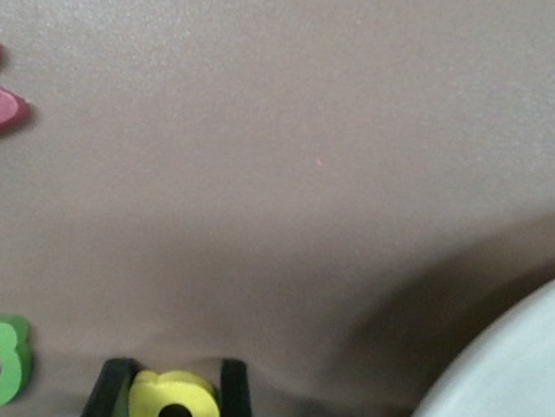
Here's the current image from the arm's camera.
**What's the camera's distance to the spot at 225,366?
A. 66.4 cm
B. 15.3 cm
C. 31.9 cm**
B

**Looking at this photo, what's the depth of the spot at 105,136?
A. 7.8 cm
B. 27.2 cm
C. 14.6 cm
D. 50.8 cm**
C

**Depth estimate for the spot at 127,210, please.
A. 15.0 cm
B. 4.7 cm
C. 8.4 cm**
A

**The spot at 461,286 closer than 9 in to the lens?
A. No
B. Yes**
B

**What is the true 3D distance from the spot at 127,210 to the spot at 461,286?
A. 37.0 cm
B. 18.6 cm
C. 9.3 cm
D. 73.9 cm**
C

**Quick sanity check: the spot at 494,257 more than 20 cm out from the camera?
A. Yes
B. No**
B

